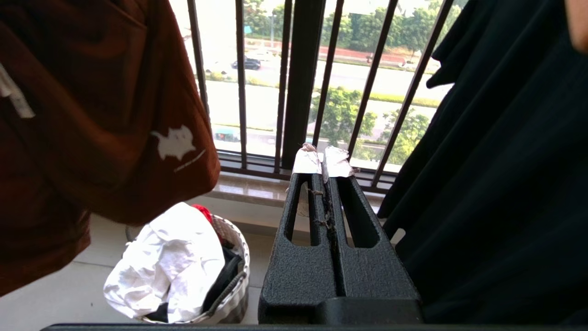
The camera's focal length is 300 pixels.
Which of these is closer to the viewer: the spot at pixel (112,286) or the spot at pixel (93,299)? The spot at pixel (112,286).
Camera distance of the spot at pixel (242,179)? 40.3 in.
How far from the camera would you say the spot at pixel (268,180) is? 40.1 in.
Judging from the image, how far is the spot at pixel (93,299) from the spot at pixel (292,130)? 33.4 in.
Judge whether the spot at pixel (19,309) lies more than 23 in away from the camera. (yes/no) Yes.
Please determine how far apart the spot at pixel (121,283) and the spot at pixel (19,309) are. 20.4 in.
So how far away from us is the spot at pixel (121,283) in this picture? 29.0 in.
Could you estimate how far the spot at pixel (292,130) is from the camera? 35.8 in.
